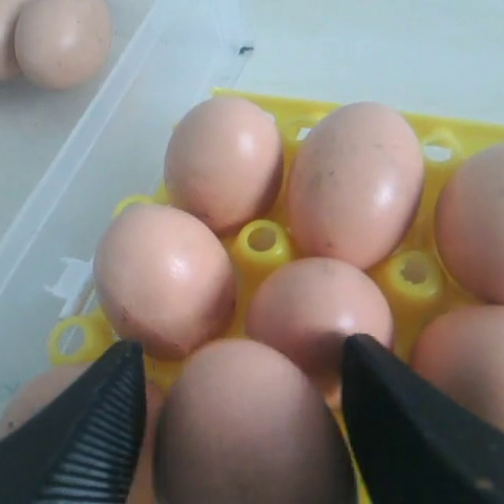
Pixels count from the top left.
To grasp the yellow tray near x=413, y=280, the jaws have to slide right.
From where the picture was taken, the yellow tray is about 15.5 centimeters away.
In the gripper's frame, the yellow tray sits relative to its pointing line, up or down, at 0.6 centimeters up.
